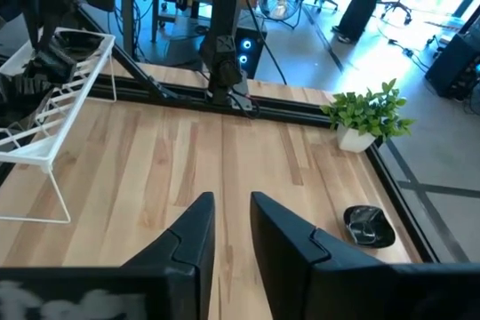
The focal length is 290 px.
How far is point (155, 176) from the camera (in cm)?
53.5
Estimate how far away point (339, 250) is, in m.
0.06
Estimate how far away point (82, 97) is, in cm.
43.0
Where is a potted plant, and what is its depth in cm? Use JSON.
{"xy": [369, 116], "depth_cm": 58.8}
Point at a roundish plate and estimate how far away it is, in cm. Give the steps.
Position in the image: (369, 225)
Endpoints: (345, 227), (391, 227)
Size in pixels = 391 - 345 = 46 px
True size ≈ 8.3 cm
Depth = focal length · true size / size in pixels = 290 · 8.3 / 46 = 52.3 cm
